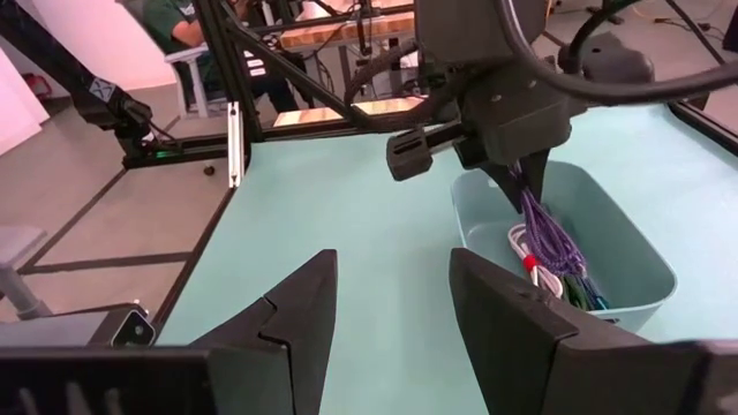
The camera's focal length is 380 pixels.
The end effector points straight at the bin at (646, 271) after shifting 21.7 centimetres right and 10.2 centimetres down.
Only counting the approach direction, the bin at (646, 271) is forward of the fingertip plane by 16.9 centimetres.
